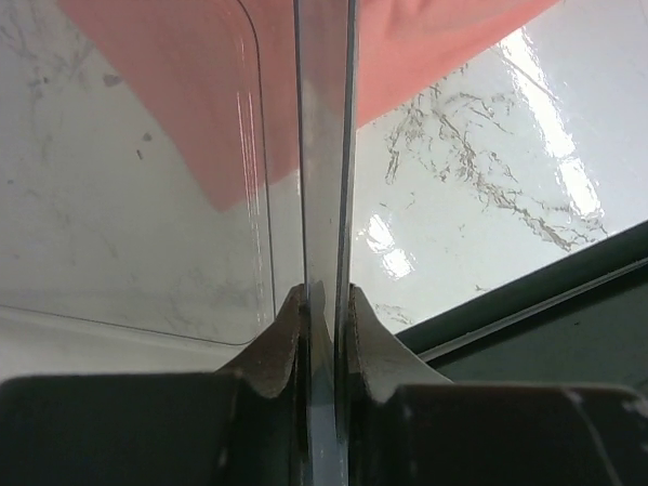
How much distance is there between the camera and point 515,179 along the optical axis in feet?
0.734

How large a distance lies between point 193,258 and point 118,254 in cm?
5.0

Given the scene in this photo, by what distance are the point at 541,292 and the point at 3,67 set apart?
332mm

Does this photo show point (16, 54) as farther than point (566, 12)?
Yes

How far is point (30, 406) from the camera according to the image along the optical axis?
3.3 cm

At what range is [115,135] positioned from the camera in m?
0.242

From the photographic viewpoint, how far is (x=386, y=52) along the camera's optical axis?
8.10 inches

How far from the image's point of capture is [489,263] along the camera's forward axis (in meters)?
0.246

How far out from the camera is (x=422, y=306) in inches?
10.36

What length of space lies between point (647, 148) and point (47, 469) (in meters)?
0.265

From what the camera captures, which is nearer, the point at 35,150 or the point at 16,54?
the point at 16,54

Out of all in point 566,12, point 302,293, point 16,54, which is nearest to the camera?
point 302,293

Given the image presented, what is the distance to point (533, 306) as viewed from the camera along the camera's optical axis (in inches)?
10.11

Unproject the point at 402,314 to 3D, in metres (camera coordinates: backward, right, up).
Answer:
(-0.267, 0.050, -0.045)

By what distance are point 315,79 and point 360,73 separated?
0.024 metres

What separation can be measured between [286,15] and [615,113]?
169 millimetres

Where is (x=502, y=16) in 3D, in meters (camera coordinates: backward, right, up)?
(-0.193, 0.083, 0.105)

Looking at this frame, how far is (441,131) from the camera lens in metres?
0.218

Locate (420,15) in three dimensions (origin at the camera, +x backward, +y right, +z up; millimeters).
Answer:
(-197, 46, 107)

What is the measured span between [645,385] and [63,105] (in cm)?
38.8

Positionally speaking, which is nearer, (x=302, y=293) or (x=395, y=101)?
(x=302, y=293)

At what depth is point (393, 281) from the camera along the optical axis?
0.848 feet

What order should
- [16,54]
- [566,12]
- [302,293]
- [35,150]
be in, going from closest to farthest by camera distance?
[302,293] < [566,12] < [16,54] < [35,150]
